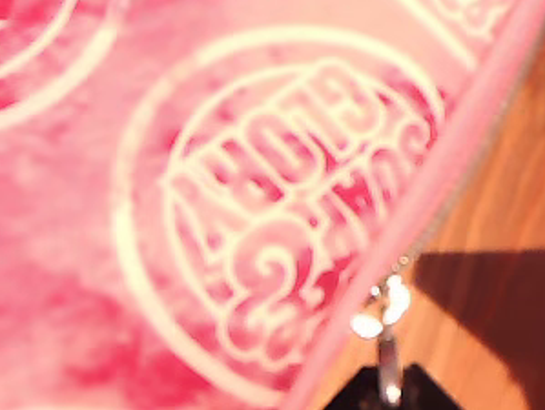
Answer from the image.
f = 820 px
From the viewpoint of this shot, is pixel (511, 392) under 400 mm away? yep
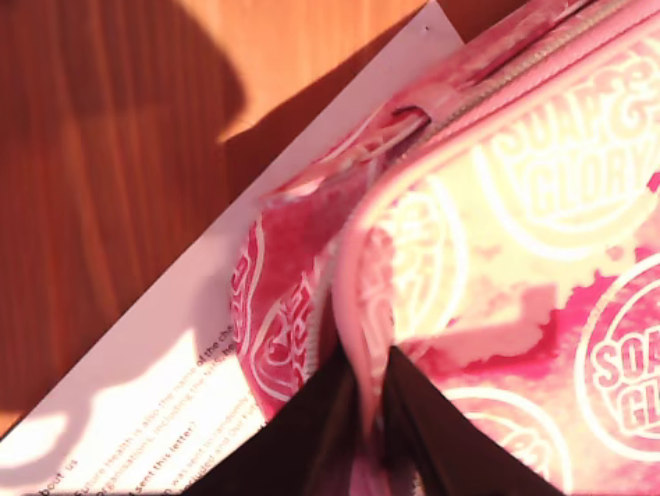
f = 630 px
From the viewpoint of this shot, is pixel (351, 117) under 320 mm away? yep
